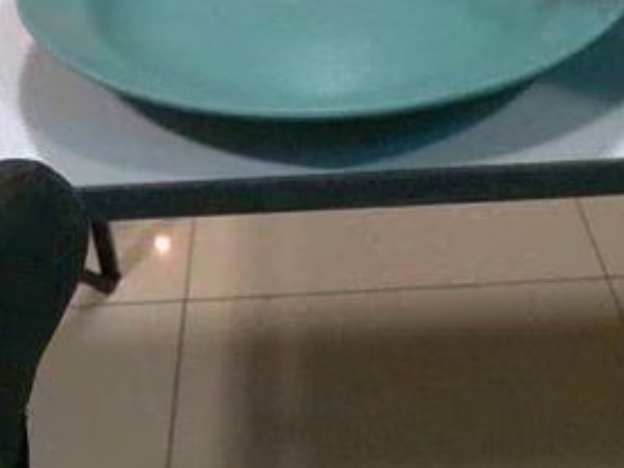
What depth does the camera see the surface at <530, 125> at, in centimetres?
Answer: 30.4 centimetres.
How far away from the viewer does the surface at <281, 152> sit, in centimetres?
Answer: 29.3 centimetres.
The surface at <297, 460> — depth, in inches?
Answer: 38.0 inches.
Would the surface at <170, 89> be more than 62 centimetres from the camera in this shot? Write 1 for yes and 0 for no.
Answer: 0
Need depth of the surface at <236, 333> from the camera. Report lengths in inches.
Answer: 42.3 inches.
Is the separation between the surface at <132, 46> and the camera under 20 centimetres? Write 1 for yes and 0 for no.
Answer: 0
